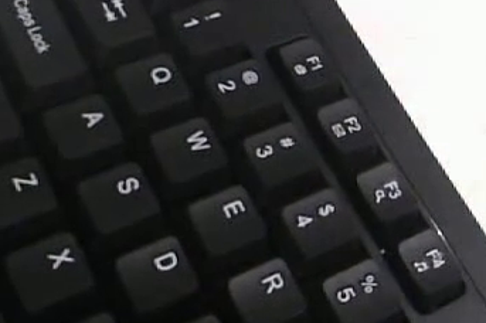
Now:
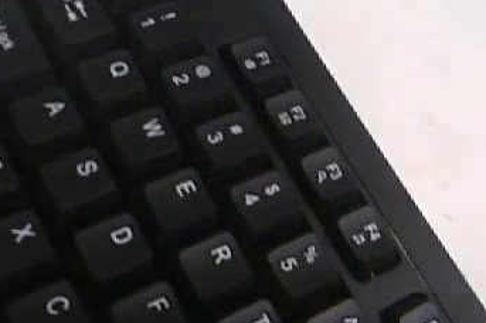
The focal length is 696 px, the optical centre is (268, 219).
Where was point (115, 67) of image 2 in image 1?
[157, 73]
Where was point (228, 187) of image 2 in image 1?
[279, 208]
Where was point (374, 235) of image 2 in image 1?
[437, 262]
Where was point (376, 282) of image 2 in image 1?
[439, 315]
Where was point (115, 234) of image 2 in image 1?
[159, 260]
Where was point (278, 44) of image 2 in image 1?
[329, 47]
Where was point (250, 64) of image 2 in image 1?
[300, 69]
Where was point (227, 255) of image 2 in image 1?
[279, 284]
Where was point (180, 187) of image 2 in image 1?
[227, 208]
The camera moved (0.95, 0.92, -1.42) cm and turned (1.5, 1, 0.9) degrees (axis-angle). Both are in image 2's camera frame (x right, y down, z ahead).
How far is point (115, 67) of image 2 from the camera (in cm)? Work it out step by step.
Same point in image 1: (157, 73)
Lens distortion: small
Without the rotation = (157, 73) rotated by (-1.5, -1, -0.9) degrees = (143, 93)
Shift in x = 143 - 115 = 28 px
Pixels from centre = 143 - 268 = -125 px
Depth = (focal length × move right - pixels from centre × move ahead) / shift = (696 × 0.95 - (-125) × (-1.42)) / 28 = (661.2 - 177.5) / 28 = 483.7 / 28 = 17.3 cm
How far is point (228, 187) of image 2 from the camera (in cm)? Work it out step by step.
Same point in image 1: (279, 208)
Lens distortion: small
Without the rotation = (279, 208) rotated by (-1.5, -1, -0.9) degrees = (267, 226)
Shift in x = 267 - 228 = 39 px
Pixels from centre = 267 - 268 = -1 px
Depth = (focal length × move right - pixels from centre × move ahead) / shift = (696 × 0.95 - (-1) × (-1.42)) / 39 = (661.2 - 1.42) / 39 = 659.78 / 39 = 16.9 cm
